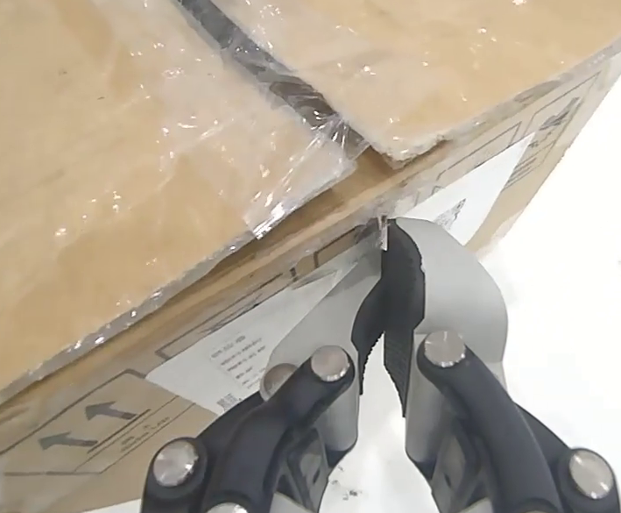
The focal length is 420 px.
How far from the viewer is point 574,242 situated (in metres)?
0.257

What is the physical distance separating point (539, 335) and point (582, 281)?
52 millimetres

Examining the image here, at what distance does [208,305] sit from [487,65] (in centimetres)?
9.3

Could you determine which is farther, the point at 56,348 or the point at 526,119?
the point at 526,119

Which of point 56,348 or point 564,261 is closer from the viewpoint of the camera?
point 56,348

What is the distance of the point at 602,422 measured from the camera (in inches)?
8.31

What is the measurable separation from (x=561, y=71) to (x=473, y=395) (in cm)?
9.1

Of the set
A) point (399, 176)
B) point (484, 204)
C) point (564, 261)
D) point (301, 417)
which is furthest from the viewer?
point (564, 261)

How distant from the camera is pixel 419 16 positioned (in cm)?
11.3

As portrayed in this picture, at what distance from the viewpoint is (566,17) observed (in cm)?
11.2

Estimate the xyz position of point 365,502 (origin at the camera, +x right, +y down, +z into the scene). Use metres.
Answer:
(0.026, 0.125, 0.210)

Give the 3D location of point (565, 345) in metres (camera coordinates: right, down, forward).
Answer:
(0.152, 0.055, 0.231)

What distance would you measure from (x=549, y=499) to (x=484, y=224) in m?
0.151

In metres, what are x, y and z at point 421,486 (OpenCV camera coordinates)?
(0.056, 0.120, 0.210)

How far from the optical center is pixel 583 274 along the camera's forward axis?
9.74 inches

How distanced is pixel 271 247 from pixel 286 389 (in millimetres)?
30

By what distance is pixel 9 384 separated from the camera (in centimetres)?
8.6

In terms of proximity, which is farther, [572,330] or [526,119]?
[572,330]

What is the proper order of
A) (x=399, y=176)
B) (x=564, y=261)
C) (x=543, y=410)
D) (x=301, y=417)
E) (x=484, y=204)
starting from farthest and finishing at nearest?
(x=564, y=261) > (x=543, y=410) > (x=484, y=204) > (x=399, y=176) > (x=301, y=417)

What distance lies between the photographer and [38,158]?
10.6cm

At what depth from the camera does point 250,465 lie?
7.0cm

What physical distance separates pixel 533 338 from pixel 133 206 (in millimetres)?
227

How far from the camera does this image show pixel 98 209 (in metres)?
0.099
